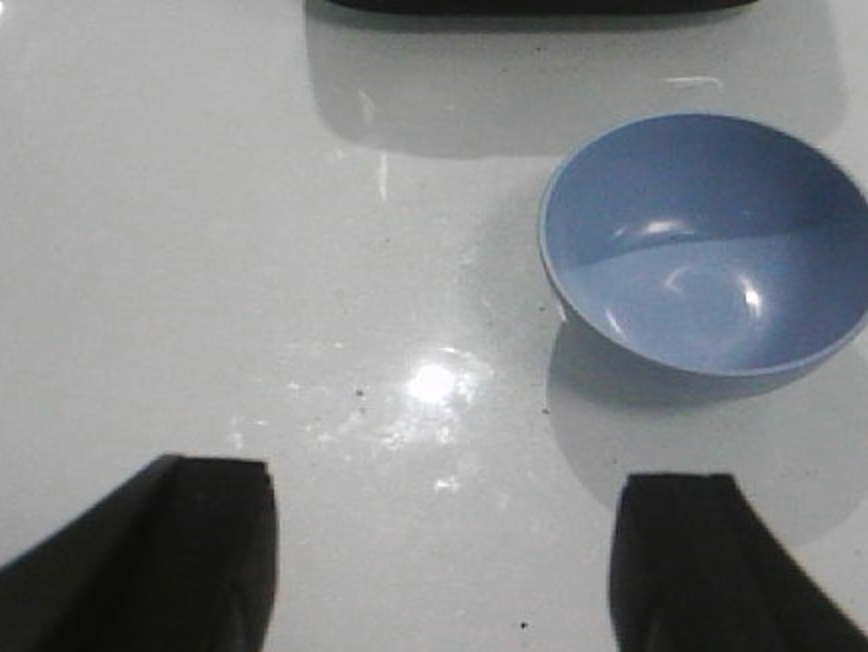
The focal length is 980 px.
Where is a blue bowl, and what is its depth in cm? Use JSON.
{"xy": [705, 241], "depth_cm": 44.3}
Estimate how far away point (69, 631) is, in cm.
8.1
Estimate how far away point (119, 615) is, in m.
0.089
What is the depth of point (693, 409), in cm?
40.5
